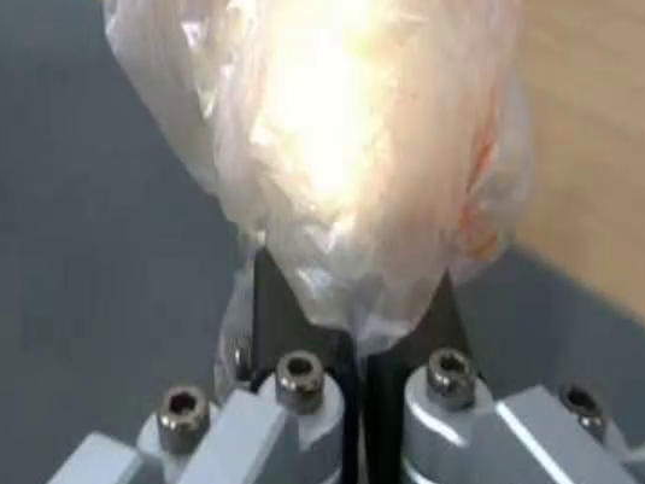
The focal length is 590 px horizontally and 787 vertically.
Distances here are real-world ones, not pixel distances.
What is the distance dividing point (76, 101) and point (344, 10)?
14.2cm

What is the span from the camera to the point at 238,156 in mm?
115

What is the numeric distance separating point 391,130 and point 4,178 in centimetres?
14.5

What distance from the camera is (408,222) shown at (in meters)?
0.104

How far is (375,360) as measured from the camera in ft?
0.350

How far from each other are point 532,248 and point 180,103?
125 millimetres

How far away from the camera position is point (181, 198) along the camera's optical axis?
0.193 m

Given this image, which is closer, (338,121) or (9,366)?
(338,121)

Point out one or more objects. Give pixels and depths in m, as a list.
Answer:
- pale bun (334, 75): 0.104 m

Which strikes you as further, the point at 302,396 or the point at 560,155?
the point at 560,155

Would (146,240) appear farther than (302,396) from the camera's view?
Yes

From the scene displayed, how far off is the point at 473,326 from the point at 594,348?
3.7cm

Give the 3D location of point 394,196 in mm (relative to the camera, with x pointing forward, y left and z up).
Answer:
(103, -12, 6)

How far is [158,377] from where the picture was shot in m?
0.161

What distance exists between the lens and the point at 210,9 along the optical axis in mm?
120

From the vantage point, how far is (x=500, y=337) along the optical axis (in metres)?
0.180

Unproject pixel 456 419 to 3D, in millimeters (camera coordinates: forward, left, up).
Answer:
(95, -21, -21)

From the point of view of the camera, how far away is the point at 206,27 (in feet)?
0.398
